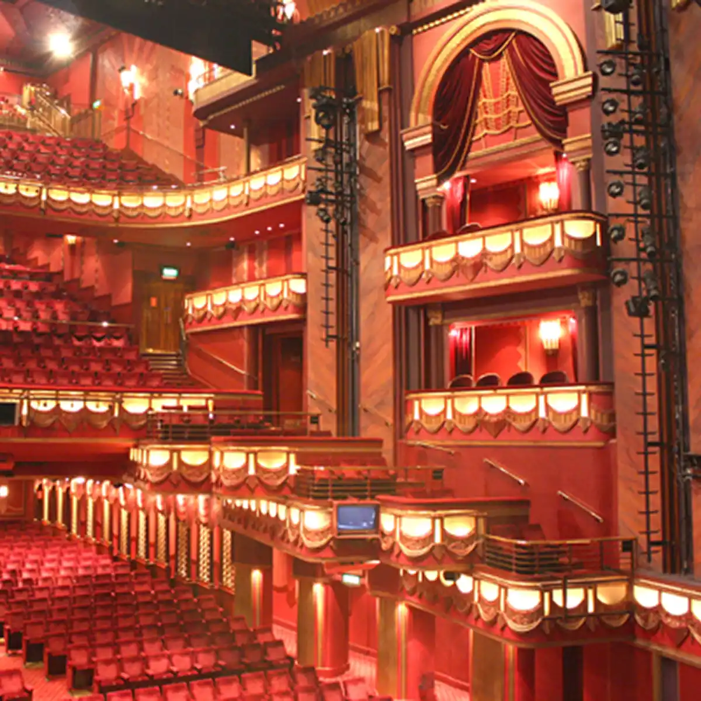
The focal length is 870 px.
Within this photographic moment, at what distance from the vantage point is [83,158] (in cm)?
2158

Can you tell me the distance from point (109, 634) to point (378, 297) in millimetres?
6545

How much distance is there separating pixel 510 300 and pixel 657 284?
10.8 ft

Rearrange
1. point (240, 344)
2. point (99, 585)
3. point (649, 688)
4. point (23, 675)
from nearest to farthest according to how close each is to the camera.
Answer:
point (649, 688), point (23, 675), point (99, 585), point (240, 344)

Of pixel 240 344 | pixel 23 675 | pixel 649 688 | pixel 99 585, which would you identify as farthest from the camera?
pixel 240 344

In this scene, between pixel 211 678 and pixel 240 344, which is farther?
pixel 240 344

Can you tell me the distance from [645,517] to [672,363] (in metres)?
1.86

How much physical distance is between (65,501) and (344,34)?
1444cm

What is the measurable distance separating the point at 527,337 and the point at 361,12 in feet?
20.5

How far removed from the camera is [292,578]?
51.7 feet

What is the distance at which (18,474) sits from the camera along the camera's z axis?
15.3 m

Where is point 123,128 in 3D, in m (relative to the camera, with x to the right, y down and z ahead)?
(-5.94, -5.80, 22.80)

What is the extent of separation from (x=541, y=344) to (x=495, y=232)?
10.1ft

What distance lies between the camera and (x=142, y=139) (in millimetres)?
22359

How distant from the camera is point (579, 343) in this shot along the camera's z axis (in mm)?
11953

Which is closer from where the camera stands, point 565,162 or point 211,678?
point 211,678

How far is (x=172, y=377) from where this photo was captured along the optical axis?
57.9 ft

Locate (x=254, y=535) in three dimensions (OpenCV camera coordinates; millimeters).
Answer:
(-1456, 2811, 13203)

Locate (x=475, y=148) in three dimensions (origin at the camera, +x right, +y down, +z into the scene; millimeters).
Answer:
(2034, -3276, 14141)

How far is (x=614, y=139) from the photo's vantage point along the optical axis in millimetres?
10664

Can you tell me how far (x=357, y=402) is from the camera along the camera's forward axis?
14.6m

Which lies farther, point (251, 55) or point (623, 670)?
point (251, 55)

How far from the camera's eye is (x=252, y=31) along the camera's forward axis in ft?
53.1
